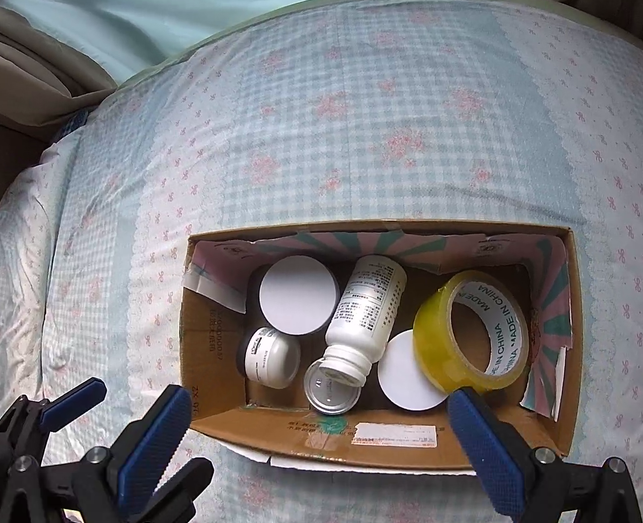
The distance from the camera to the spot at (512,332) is 218 mm.
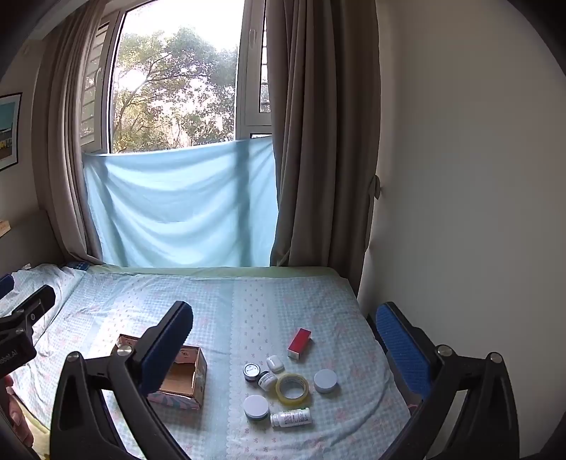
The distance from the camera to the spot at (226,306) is 855 mm.
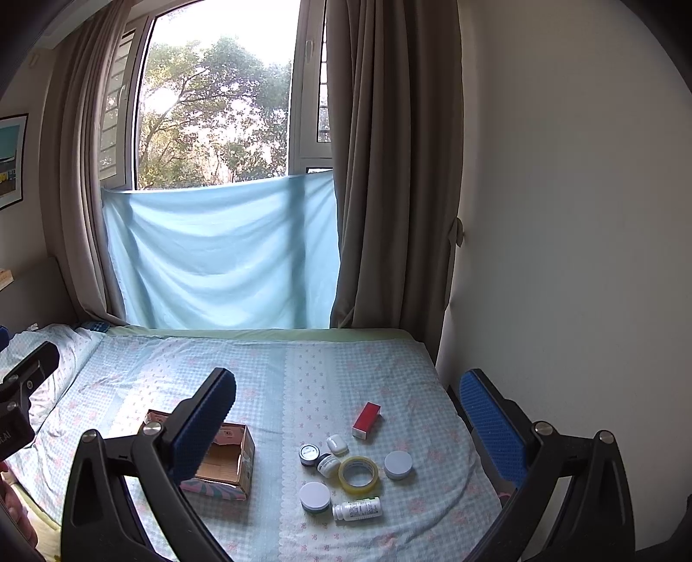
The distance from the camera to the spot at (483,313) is 847 mm.
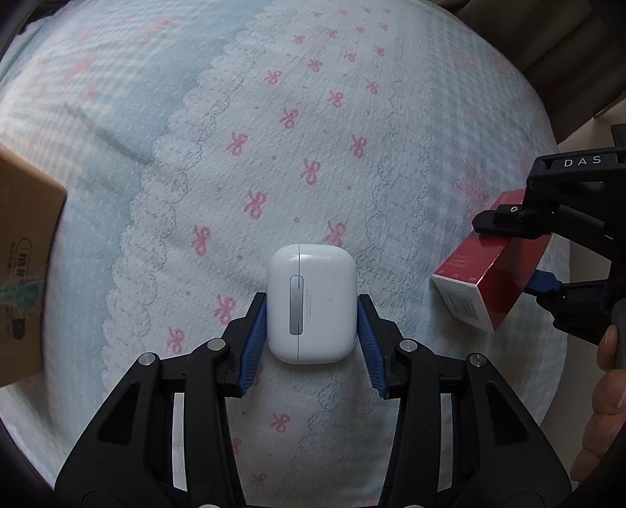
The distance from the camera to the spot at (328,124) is 137 mm.
